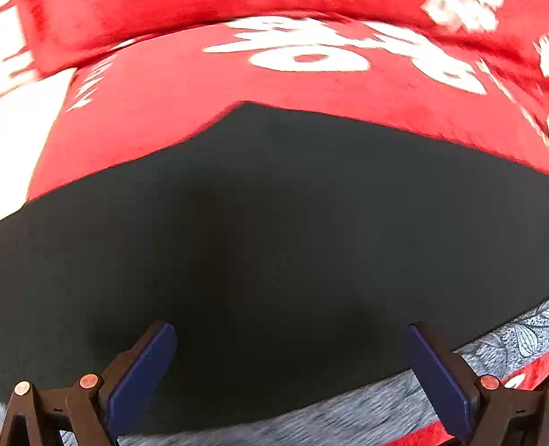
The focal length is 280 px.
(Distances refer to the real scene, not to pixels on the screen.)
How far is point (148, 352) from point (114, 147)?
174 mm

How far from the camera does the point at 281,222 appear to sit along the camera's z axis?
158 millimetres

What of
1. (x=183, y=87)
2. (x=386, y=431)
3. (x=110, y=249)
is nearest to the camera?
(x=386, y=431)

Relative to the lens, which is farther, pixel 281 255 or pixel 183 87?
pixel 183 87

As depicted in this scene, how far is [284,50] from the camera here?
257 mm

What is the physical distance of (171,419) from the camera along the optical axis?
0.336 ft

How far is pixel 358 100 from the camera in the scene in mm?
216

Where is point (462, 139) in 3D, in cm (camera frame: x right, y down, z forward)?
(17.2, -8.1, 20.4)

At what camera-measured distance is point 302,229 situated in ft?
0.510

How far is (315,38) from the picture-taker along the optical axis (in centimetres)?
27.7

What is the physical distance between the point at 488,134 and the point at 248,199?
25.5 centimetres

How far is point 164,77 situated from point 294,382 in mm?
284

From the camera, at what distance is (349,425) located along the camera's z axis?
10.4 centimetres

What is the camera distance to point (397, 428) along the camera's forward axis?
0.333 feet

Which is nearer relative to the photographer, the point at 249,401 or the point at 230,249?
the point at 249,401

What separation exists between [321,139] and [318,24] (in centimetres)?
24.6

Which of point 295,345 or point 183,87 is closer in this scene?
point 295,345

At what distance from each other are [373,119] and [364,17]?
285 mm

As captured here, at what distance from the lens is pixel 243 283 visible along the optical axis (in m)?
0.139

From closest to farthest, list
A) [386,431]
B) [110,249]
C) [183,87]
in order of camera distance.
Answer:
[386,431]
[110,249]
[183,87]

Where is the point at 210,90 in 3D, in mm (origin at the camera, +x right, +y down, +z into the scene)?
(-57, -117, 220)

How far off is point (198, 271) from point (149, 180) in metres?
0.076

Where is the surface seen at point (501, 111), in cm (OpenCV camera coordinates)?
(28.8, -15.2, 24.3)
